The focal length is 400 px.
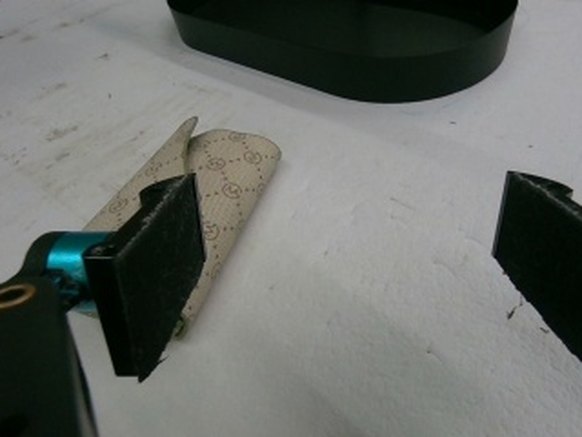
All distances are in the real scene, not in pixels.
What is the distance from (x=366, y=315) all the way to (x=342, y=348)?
0.016 m

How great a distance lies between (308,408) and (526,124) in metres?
0.185

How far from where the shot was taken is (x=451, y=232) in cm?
16.8

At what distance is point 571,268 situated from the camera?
0.077 m

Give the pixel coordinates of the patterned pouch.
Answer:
(206, 195)

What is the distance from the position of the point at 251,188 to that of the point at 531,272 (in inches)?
4.95

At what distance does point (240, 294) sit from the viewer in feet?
0.543

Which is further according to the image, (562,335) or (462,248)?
(462,248)

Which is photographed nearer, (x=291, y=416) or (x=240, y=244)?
(x=291, y=416)

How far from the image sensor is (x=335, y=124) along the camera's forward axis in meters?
0.234

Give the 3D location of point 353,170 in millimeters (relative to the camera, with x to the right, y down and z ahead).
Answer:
(33, -25, 205)

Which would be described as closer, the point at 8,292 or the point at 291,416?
the point at 8,292

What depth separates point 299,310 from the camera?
0.156 m

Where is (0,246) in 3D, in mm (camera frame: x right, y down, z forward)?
(-146, 14, 208)

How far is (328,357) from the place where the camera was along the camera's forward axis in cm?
14.1

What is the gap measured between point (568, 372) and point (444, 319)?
1.63 inches

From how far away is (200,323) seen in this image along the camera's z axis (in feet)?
0.522

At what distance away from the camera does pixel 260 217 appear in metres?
0.193
